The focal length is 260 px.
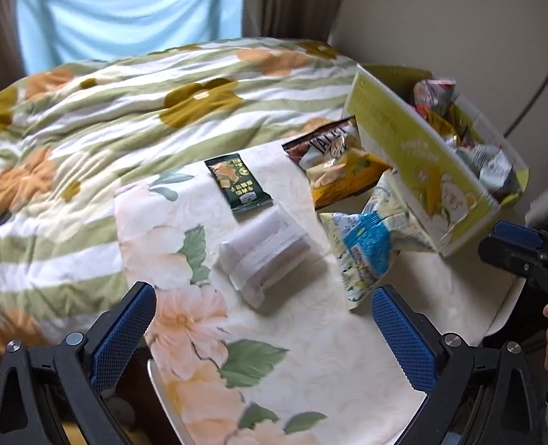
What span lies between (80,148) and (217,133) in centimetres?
41.8

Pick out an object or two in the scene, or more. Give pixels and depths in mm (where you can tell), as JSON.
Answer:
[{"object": "dark green sachet", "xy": [238, 183], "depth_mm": 325}, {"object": "clear white packet", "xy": [265, 251]}, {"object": "flowered cloth", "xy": [257, 357], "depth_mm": 228}, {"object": "yellow-green cardboard box", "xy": [423, 166], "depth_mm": 300}, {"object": "yellow chip bag", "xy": [342, 166], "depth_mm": 303}, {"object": "flowered quilt", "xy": [57, 145], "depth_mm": 560}]

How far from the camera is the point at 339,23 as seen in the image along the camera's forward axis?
3.800ft

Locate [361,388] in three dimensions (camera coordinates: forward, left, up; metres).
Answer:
(0.220, -0.094, -0.176)

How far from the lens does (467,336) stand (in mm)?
252

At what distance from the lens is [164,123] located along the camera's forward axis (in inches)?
25.26

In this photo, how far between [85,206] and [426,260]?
0.685 metres

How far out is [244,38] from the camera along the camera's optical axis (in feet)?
3.561

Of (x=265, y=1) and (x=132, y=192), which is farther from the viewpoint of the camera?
(x=265, y=1)

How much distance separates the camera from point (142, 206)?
29.7cm

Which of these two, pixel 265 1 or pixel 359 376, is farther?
pixel 265 1

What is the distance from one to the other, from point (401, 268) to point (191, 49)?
1159 millimetres

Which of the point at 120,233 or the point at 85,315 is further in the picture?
the point at 85,315

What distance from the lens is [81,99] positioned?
606mm

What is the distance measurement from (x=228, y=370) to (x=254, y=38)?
1399 millimetres

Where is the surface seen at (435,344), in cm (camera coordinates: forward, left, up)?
(6.7, -5.4, -4.2)

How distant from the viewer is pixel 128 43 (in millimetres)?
964

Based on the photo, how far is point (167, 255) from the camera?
0.882 ft
